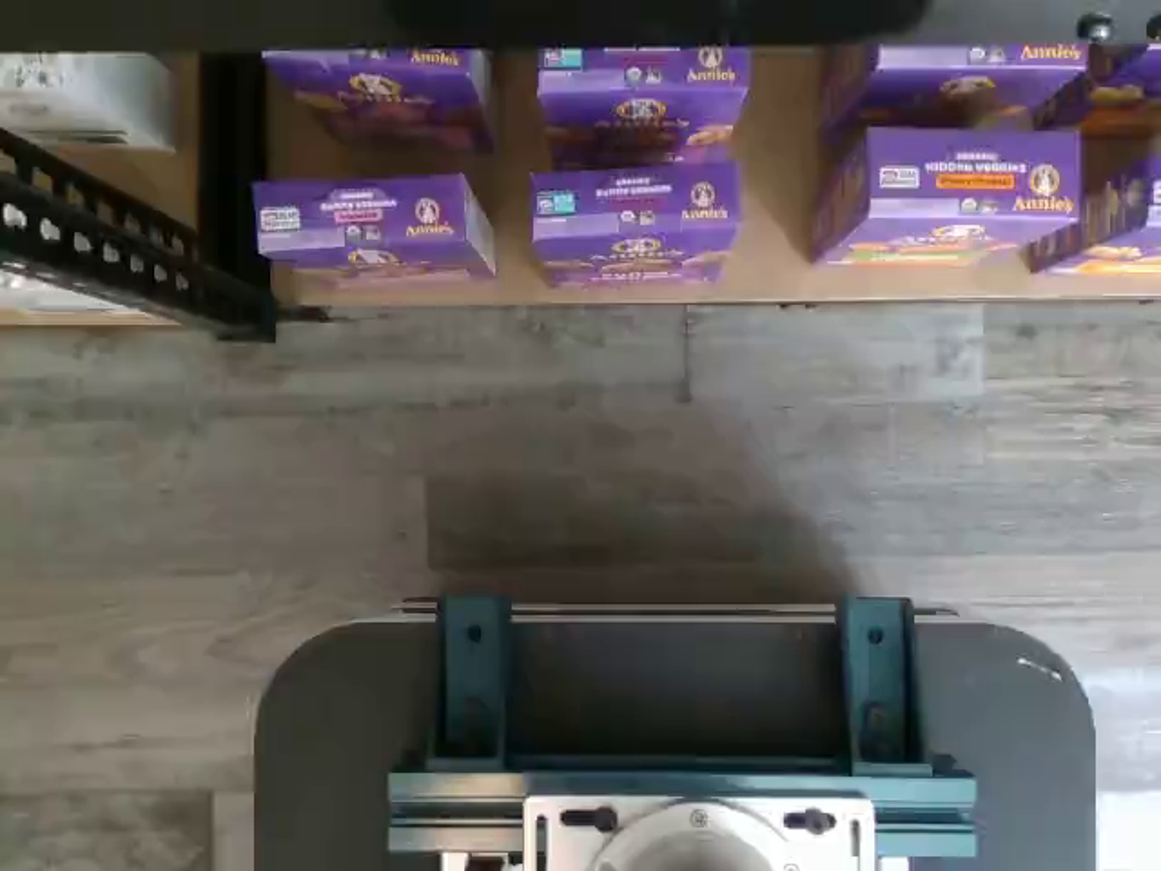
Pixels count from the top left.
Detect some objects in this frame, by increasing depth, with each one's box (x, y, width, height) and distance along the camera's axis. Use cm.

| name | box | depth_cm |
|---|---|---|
| purple Annie's box | [813, 129, 268, 138] | 71.6 |
| purple Annie's box | [532, 161, 208, 124] | 72.0 |
| purple Annie's box | [254, 174, 241, 105] | 72.3 |
| purple Annie's box | [822, 44, 266, 87] | 73.2 |
| purple Annie's box | [539, 47, 212, 122] | 74.6 |
| purple Annie's box | [1029, 156, 132, 120] | 76.4 |
| purple Annie's box | [263, 49, 229, 102] | 78.7 |
| white box | [0, 53, 174, 98] | 79.0 |
| purple Annie's box | [1038, 44, 123, 92] | 79.1 |

